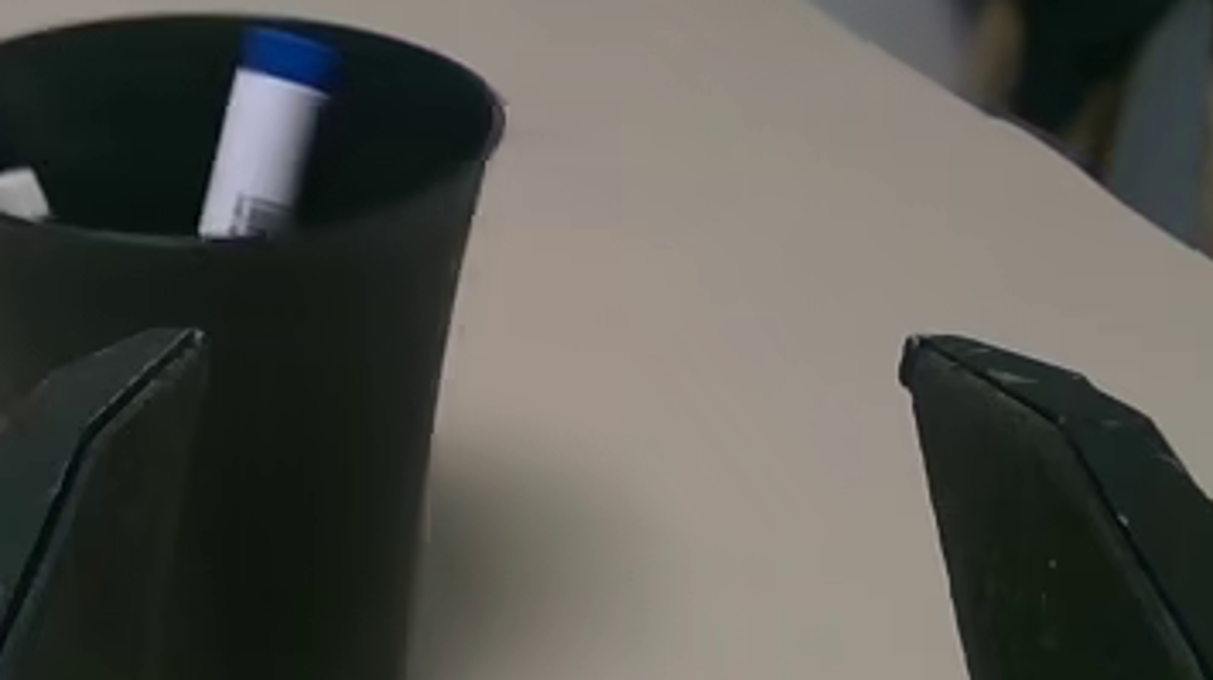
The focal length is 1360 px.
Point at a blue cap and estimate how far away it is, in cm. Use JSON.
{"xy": [288, 59], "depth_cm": 22.6}
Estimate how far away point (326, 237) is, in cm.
17.5
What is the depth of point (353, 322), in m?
0.186
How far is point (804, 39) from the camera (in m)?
0.640
